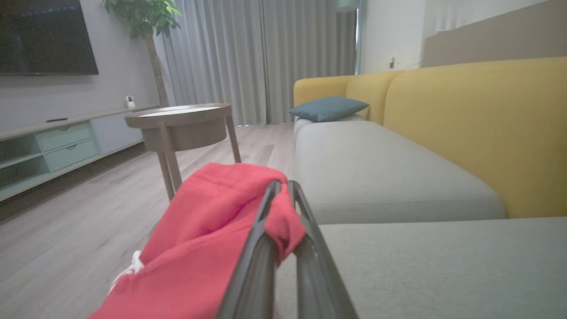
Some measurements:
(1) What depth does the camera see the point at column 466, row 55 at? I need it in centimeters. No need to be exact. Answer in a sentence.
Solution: The point at column 466, row 55 appears at a camera distance of 112 centimeters.
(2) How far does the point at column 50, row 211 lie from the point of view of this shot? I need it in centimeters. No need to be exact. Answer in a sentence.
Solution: The camera sees the point at column 50, row 211 at a depth of 134 centimeters.
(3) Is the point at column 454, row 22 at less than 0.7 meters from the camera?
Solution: No.
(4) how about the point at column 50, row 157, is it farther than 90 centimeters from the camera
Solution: Yes.
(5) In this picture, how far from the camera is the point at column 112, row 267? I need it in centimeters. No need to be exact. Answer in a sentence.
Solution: The point at column 112, row 267 is at a depth of 86 centimeters.
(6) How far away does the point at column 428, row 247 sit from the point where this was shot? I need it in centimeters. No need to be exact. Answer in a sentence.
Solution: The camera is separated from the point at column 428, row 247 by 35 centimeters.
